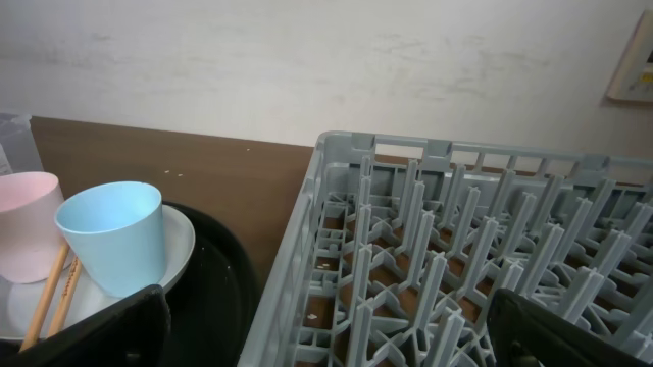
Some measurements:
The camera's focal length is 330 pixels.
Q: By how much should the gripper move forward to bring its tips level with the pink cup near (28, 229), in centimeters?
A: 16.1 cm
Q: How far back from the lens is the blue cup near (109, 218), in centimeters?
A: 30.6 cm
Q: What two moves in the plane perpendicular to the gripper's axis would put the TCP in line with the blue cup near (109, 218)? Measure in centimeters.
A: 20.0 cm to the left; 8.6 cm down
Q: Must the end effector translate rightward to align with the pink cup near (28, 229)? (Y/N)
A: N
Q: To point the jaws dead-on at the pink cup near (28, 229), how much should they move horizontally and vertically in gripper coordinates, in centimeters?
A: 25.0 cm to the left; 8.0 cm down
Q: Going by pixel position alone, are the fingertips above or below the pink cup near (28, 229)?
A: below
